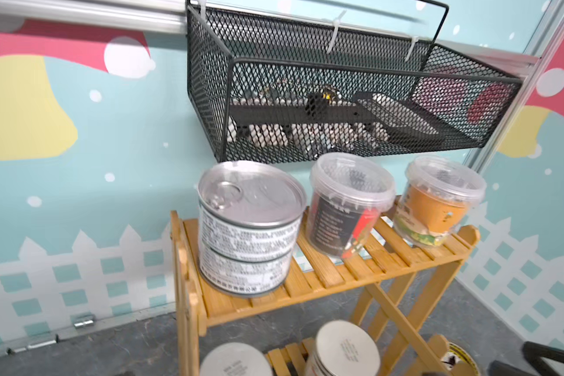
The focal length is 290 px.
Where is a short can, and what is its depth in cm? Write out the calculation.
Position in the image: (343, 362)
Edges: (310, 355), (376, 374)
Size in the image = √((376 - 310)² + (374 - 355)²) = 69 px
Actual size ≈ 8.2 cm
Depth = focal length × actual size / size in the image = 290 × 8.2 / 69 = 34.5 cm
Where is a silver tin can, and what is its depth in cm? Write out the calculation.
Position in the image: (252, 200)
Edges: (199, 211), (303, 211)
Size in the image = 303 - 199 = 104 px
Actual size ≈ 6.6 cm
Depth = focal length × actual size / size in the image = 290 × 6.6 / 104 = 18.4 cm
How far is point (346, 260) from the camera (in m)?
0.259
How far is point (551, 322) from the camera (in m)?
0.620
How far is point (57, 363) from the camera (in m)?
0.418
